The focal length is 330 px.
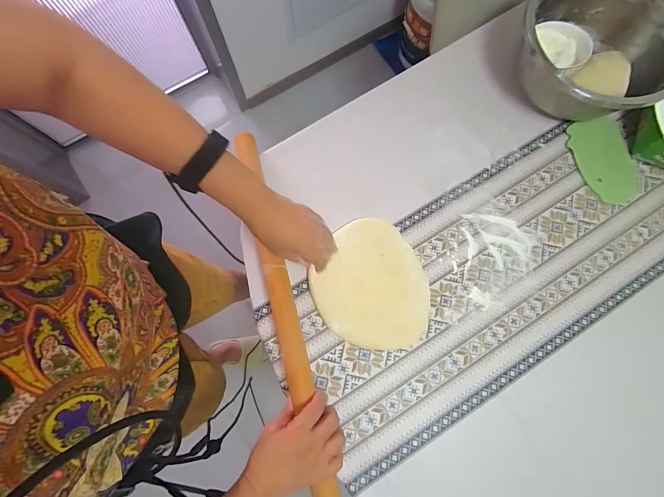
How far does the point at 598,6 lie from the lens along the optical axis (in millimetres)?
571

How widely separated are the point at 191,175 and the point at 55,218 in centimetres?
15.5

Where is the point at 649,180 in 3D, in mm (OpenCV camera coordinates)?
(544, -117, 567)

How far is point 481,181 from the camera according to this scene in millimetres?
559

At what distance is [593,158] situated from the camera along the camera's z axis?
570 millimetres

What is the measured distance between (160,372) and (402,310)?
0.328 m

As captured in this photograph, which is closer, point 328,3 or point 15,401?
point 15,401

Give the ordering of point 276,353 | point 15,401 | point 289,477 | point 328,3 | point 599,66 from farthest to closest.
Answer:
point 328,3, point 599,66, point 276,353, point 289,477, point 15,401

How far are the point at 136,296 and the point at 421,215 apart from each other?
42.1cm

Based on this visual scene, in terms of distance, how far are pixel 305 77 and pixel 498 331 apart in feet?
4.460

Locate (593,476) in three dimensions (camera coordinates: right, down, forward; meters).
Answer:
(0.433, 0.379, 0.549)

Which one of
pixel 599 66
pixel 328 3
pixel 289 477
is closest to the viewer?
pixel 289 477

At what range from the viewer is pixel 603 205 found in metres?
0.555

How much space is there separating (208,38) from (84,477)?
1.428 m

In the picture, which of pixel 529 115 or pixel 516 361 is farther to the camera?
pixel 529 115

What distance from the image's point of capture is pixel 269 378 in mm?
1149

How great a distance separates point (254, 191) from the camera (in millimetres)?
359

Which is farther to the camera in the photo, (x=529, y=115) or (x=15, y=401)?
(x=529, y=115)

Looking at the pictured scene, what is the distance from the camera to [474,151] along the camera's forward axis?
1.891ft

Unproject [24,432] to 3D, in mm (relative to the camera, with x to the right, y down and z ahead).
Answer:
(-176, 105, 189)

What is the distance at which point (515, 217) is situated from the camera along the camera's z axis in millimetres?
547

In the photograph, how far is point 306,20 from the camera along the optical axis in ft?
4.292

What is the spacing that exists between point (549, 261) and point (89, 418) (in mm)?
606
